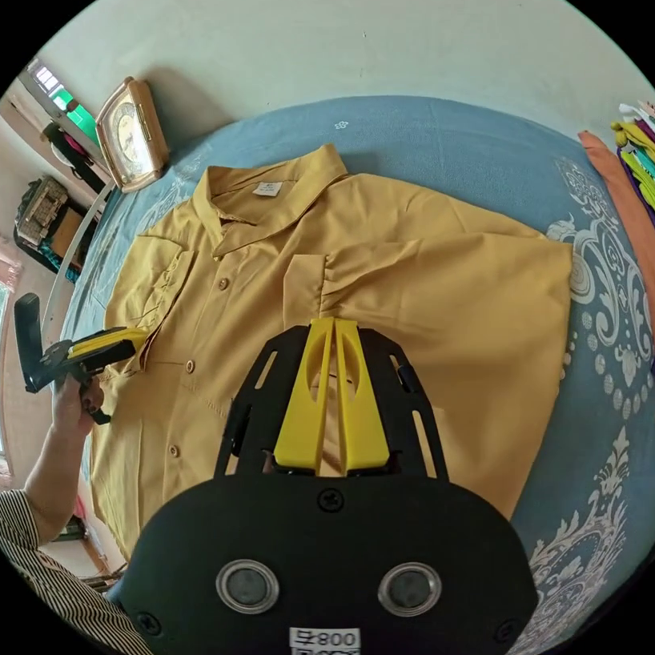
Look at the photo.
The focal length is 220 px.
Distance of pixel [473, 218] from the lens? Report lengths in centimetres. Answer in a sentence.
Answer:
The camera is separated from pixel [473, 218] by 17.6 centimetres.
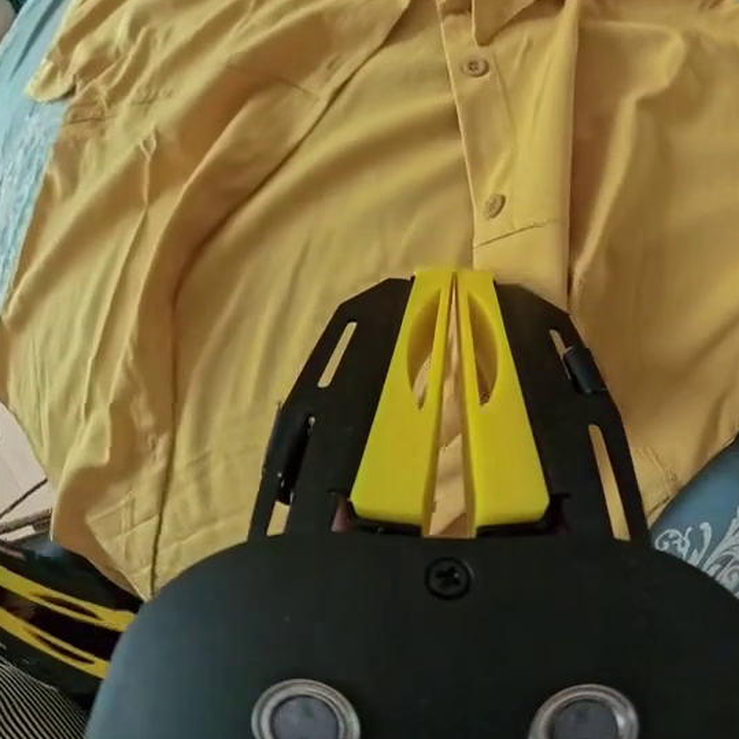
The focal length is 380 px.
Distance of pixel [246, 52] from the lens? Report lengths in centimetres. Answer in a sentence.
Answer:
The camera is separated from pixel [246, 52] by 22.5 centimetres.
